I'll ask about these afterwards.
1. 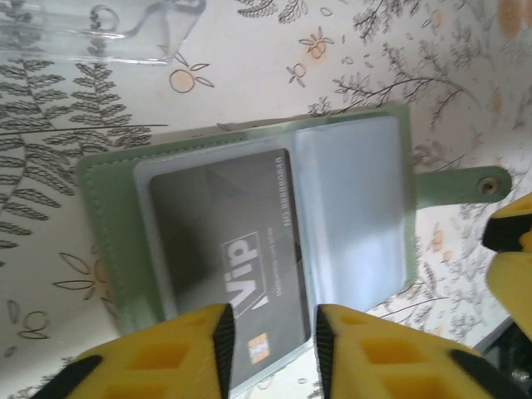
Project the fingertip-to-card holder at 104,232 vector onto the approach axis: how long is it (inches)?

0.6 inches

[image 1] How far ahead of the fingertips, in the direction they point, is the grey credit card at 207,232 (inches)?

1.0 inches

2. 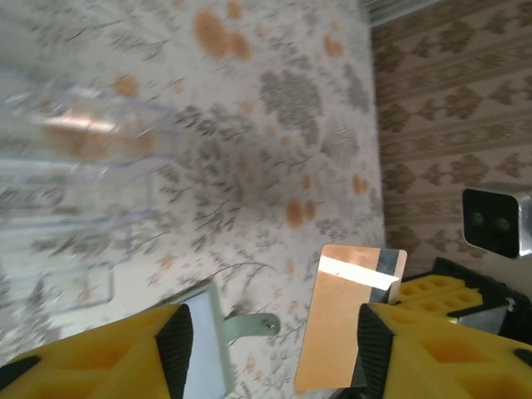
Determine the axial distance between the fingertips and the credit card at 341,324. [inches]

2.4 inches

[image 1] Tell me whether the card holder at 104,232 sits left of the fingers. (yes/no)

yes

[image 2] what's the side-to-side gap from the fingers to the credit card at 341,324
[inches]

right 1.5 inches

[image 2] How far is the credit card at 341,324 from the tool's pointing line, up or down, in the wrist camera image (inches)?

down 2.7 inches

